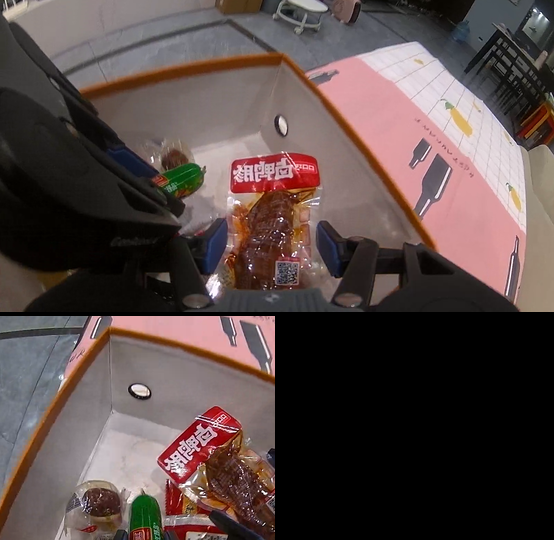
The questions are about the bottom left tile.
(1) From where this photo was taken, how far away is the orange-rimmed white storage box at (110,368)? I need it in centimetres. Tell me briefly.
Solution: 22.8 cm, roughly.
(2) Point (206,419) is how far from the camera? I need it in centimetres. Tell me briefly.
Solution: About 18.1 cm.
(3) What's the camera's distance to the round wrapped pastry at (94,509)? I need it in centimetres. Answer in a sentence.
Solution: It's roughly 18.2 cm from the lens.
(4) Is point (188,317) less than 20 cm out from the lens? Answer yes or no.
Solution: no
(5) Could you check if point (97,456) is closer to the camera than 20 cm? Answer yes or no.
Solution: no
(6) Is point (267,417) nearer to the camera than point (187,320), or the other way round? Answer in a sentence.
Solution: Point (267,417) is nearer the lens.
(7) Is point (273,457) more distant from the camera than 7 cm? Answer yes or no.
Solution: yes
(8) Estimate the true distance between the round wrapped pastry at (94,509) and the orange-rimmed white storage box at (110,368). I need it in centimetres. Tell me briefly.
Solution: Just about 12.4 cm.
